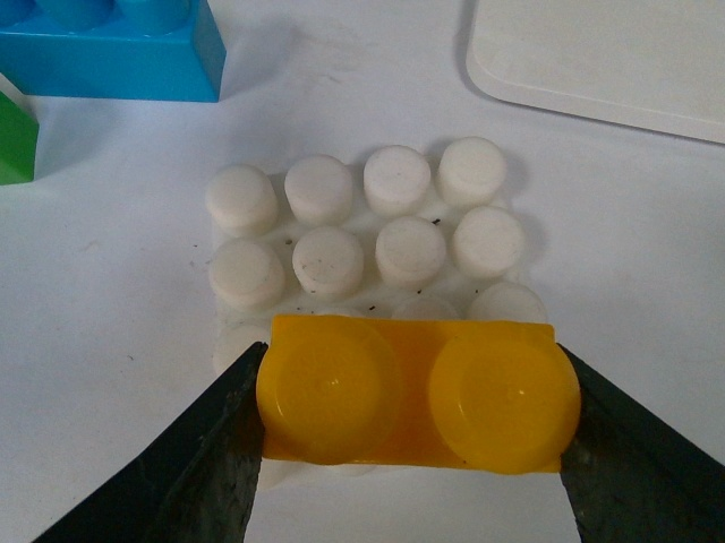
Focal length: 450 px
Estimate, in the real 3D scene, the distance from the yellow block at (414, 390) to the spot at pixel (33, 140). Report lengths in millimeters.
Best guess: 213 millimeters.
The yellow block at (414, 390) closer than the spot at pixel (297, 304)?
Yep
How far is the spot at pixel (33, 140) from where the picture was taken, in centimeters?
The depth is 20.3 centimeters.
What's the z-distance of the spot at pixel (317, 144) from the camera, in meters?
Somewhere near 0.210 meters.
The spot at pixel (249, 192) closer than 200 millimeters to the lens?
Yep
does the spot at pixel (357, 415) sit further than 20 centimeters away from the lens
Nope
